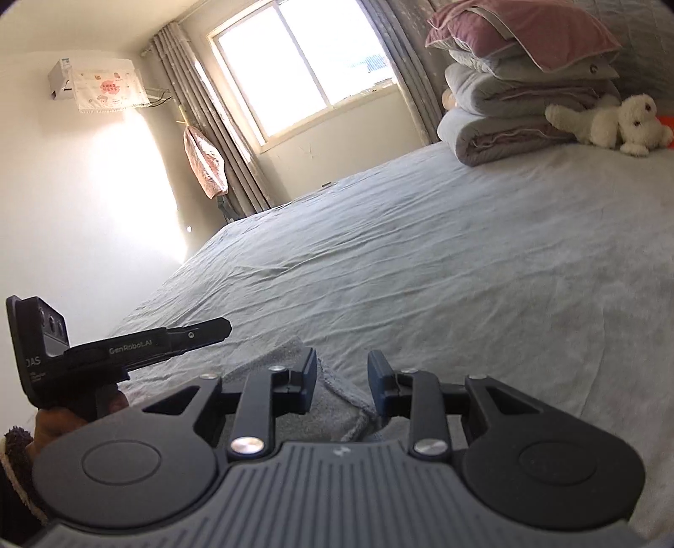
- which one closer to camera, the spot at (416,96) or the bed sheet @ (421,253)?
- the bed sheet @ (421,253)
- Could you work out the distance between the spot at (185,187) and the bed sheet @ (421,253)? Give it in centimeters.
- approximately 249.4 cm
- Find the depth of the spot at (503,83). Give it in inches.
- approximately 23.5 in
